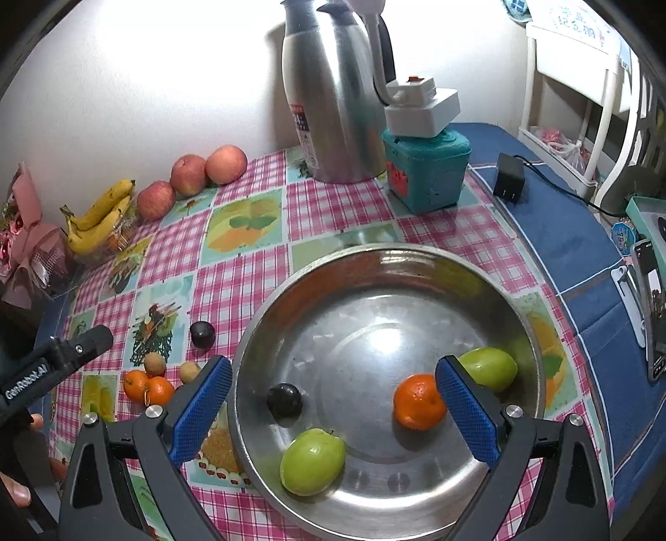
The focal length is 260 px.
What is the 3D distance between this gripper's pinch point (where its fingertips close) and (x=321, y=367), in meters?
0.078

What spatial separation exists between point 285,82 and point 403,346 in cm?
32.3

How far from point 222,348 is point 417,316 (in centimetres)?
18.3

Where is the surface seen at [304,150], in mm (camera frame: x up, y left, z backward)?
(185, 37, -311)

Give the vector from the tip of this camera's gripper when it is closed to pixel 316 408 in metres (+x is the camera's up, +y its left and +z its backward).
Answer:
(-0.059, 0.013, -0.054)

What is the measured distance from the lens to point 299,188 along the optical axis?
1.118ft

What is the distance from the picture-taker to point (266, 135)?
397mm

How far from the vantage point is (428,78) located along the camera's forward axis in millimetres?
166

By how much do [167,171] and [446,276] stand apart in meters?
0.520

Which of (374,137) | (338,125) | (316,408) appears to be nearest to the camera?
(316,408)

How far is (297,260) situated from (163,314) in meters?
0.182

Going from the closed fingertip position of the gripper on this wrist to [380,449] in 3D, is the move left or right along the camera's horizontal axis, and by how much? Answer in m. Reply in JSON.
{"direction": "right", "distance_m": 0.035}

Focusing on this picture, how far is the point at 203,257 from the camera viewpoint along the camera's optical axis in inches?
11.77

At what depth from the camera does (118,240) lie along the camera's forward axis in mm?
355

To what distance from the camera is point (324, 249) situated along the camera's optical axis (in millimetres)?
268

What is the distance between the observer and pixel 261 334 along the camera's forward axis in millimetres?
197

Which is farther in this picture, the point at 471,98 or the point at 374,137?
the point at 471,98

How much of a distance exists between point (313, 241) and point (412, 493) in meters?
0.257

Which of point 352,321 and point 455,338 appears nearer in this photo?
point 455,338

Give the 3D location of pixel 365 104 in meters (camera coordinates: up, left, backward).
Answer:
(0.213, -0.040, -0.243)

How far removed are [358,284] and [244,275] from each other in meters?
0.128

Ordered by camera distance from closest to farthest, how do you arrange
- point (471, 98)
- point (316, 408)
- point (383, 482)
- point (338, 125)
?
point (383, 482)
point (316, 408)
point (338, 125)
point (471, 98)

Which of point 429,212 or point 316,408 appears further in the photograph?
point 429,212

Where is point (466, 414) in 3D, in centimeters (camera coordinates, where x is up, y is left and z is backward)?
(-4.7, -4.9, -7.5)

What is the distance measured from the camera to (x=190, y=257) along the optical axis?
1.002 ft

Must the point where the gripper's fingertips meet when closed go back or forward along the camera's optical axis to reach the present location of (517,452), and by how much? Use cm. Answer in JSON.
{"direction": "back", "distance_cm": 8.4}

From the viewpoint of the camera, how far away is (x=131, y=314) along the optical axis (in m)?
0.277
